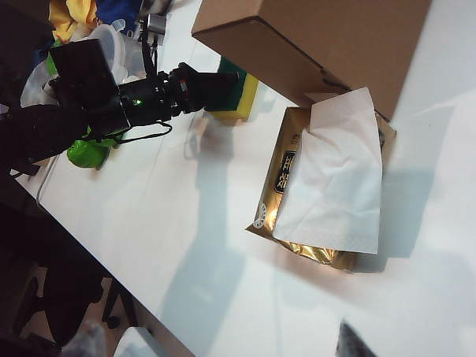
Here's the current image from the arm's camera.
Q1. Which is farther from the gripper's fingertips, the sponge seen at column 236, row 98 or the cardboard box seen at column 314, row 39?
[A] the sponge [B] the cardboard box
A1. A

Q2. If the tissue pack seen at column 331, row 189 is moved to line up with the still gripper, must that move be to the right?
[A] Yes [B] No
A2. B

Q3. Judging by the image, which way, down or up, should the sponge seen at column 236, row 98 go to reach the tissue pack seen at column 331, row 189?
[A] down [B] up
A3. A

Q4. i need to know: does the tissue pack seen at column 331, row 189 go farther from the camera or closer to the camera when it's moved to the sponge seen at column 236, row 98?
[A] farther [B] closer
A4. A

